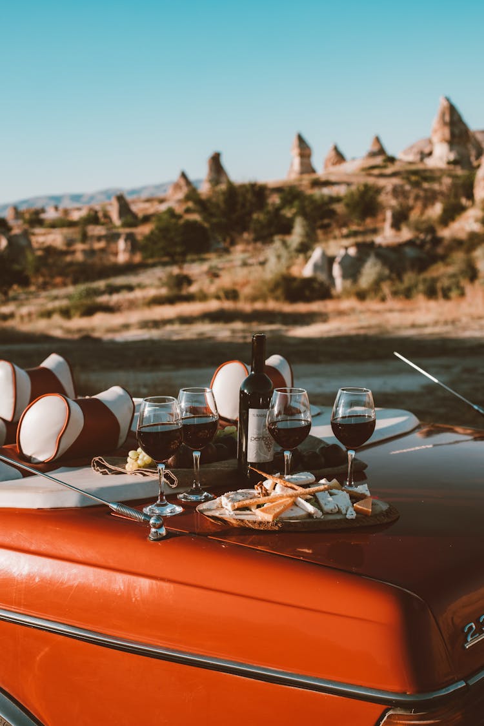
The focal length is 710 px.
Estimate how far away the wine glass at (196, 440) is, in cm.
197.0
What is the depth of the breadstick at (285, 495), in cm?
168.8
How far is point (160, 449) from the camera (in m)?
1.843
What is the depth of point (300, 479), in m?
1.822
